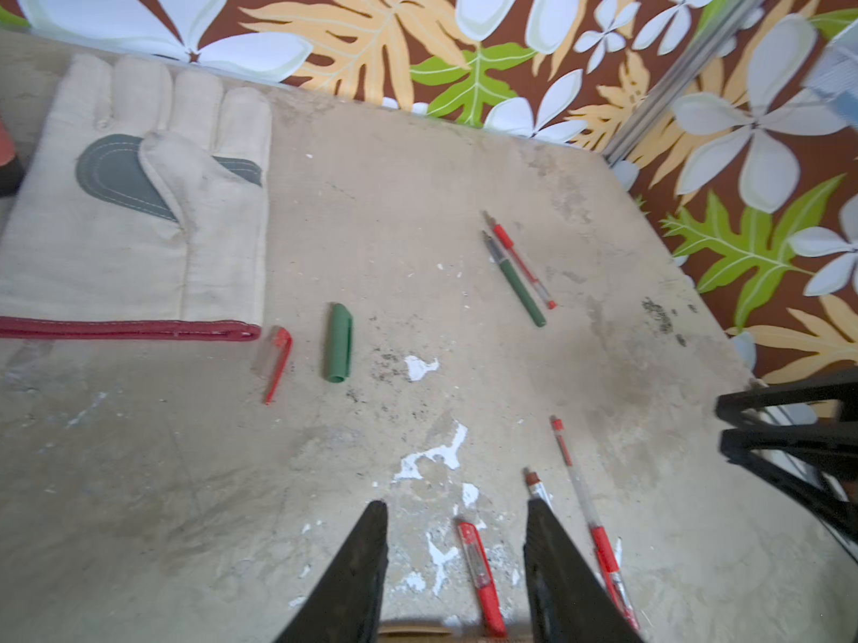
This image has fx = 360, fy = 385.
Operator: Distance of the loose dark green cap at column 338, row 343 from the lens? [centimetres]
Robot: Roughly 26.4 cm.
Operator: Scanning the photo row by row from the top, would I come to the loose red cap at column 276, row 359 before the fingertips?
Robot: Yes.
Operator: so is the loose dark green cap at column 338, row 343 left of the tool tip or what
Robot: Yes.
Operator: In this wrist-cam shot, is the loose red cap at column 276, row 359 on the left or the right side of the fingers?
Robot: Left.
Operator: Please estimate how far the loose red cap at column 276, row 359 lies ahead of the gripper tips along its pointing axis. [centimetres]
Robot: Roughly 14.7 cm.
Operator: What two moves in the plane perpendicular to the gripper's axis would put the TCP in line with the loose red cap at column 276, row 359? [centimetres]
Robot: Left: 12.4 cm / down: 4.8 cm.
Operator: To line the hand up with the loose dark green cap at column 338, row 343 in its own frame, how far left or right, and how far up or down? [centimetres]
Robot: Left: 8.7 cm / down: 4.6 cm.
